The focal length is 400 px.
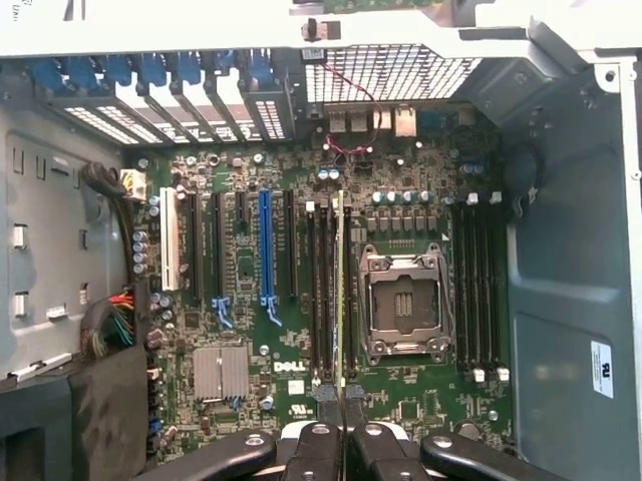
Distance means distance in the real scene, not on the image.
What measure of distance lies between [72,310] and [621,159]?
340mm

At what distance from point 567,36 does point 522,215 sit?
15.3 cm

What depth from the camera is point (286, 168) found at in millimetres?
344

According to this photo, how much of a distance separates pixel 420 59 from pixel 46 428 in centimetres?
30.1

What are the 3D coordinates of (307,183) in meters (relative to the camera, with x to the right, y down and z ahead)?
(-0.011, -0.053, 0.344)

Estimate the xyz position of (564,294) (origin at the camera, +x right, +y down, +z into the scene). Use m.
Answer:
(0.167, 0.034, 0.269)

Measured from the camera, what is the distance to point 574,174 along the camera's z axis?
254 millimetres

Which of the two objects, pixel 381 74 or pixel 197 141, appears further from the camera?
pixel 197 141

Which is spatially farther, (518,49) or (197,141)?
(197,141)

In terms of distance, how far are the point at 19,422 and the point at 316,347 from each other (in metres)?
0.20

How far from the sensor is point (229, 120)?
28.6 cm

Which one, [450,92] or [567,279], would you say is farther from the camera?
[450,92]

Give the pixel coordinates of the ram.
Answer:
(341, 300)

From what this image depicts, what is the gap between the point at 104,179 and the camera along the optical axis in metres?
0.28

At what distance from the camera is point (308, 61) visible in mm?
215

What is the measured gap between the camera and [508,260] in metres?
0.34

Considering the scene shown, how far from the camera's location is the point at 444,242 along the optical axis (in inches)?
13.50

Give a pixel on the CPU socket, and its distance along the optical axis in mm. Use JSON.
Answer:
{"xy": [403, 306], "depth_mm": 339}

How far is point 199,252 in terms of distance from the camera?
0.34 m
